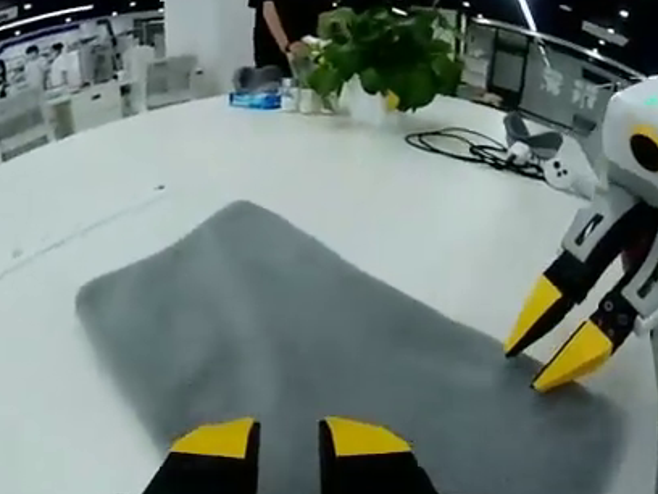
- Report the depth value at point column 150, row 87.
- About 215.8 cm.
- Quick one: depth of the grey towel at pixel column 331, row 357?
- Roughly 20.2 cm.
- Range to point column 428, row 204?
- 41.1 cm from the camera.
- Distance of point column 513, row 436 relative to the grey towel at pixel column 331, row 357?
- It comes to 12.4 cm.
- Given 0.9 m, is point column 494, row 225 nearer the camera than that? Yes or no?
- Yes.
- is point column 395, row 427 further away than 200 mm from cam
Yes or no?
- No.
